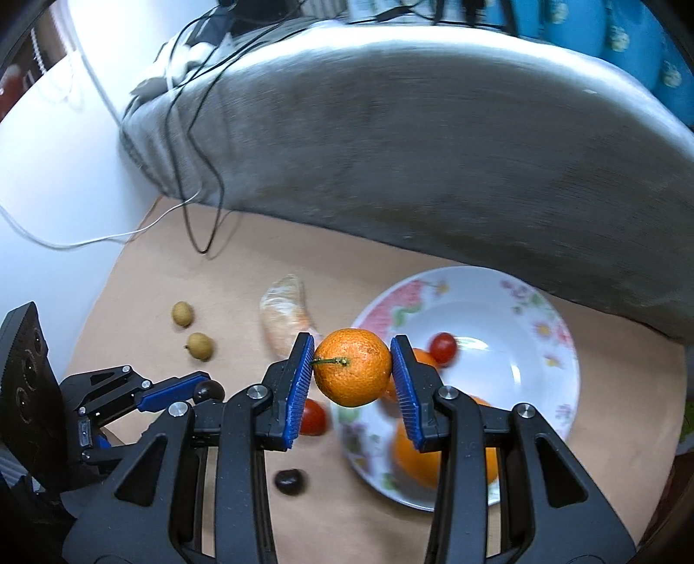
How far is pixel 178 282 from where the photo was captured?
11.41 inches

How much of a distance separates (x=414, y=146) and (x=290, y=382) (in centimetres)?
14.8

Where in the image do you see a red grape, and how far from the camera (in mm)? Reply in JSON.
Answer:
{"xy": [443, 348], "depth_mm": 172}

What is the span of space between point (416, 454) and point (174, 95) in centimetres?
36.5

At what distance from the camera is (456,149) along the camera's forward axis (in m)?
0.138

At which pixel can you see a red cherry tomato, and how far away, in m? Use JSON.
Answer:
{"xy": [313, 418], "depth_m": 0.168}

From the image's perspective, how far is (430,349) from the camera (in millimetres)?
176

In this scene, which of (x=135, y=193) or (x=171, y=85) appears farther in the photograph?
(x=135, y=193)

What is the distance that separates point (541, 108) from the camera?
8.9 centimetres

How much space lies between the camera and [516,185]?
0.135 meters

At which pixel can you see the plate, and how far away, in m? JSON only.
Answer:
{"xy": [542, 321], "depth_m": 0.158}

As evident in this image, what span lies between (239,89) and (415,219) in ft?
0.584

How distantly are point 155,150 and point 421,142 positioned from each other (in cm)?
36.3

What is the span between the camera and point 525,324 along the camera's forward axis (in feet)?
0.549

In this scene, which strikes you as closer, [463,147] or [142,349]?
[463,147]

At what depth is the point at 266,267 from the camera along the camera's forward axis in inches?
10.74

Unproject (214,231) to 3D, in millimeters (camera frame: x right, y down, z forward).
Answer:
(-179, -57, 321)

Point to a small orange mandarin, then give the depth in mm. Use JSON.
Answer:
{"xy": [352, 373], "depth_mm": 100}

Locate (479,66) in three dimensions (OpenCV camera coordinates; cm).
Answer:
(6.4, -10.2, 8.9)

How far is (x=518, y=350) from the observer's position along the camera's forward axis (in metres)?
0.166

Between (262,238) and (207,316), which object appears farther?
(262,238)
